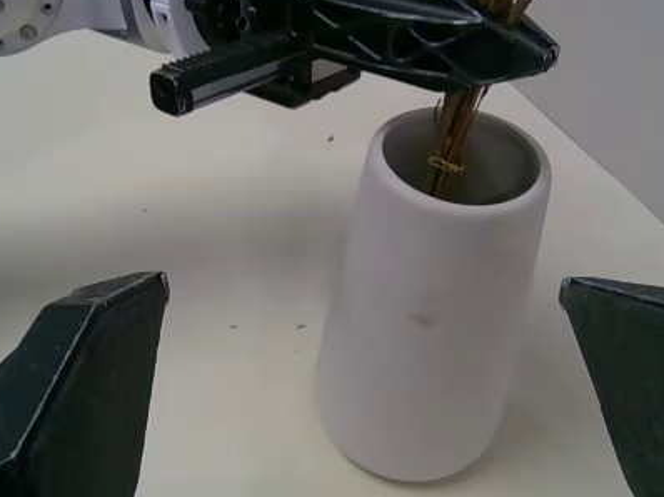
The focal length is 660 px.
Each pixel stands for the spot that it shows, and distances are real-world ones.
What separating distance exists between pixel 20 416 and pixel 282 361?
0.26 metres

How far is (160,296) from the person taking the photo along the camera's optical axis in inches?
3.96

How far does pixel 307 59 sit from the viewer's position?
20.2 cm

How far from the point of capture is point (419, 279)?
20.8cm

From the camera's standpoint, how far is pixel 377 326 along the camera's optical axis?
231 millimetres

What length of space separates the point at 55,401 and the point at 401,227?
5.75 inches

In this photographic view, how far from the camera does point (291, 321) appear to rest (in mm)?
331

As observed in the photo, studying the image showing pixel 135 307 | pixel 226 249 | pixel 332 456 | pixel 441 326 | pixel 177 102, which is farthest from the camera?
pixel 226 249

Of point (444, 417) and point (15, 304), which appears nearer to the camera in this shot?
point (444, 417)

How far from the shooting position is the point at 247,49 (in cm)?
18.4

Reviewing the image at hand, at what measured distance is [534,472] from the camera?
0.28 m

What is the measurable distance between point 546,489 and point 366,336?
11.0cm

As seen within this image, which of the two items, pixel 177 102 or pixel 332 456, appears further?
pixel 332 456

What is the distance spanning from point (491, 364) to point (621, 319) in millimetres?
154

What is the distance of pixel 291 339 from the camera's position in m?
0.32

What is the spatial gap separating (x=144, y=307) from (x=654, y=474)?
68 mm

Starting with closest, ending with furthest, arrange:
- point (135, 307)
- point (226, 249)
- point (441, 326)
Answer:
point (135, 307) < point (441, 326) < point (226, 249)

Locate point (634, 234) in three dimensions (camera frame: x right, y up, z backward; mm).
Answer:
(181, 9, -397)

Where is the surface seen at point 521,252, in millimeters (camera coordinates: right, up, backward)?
(60, -1, -210)

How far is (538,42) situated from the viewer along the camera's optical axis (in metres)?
0.17

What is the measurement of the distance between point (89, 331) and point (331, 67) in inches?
6.35

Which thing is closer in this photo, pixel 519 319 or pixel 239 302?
pixel 519 319

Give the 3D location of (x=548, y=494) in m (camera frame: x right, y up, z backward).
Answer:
(0.089, -0.101, -0.276)
